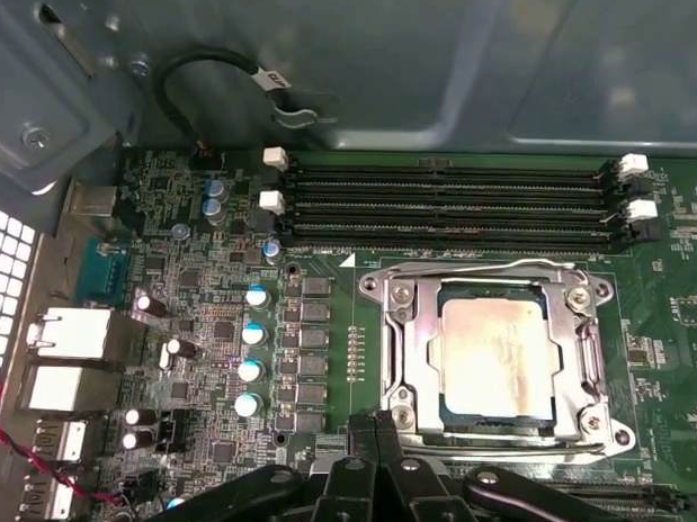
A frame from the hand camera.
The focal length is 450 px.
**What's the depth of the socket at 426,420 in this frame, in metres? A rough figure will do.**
0.16 metres

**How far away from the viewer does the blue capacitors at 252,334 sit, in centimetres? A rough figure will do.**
17 centimetres

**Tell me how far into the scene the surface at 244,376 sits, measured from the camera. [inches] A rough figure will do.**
6 inches

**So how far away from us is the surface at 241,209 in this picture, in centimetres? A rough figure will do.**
19 centimetres

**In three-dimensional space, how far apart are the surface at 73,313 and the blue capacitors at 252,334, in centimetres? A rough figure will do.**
6 centimetres

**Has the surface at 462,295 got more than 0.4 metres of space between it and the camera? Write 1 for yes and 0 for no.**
0

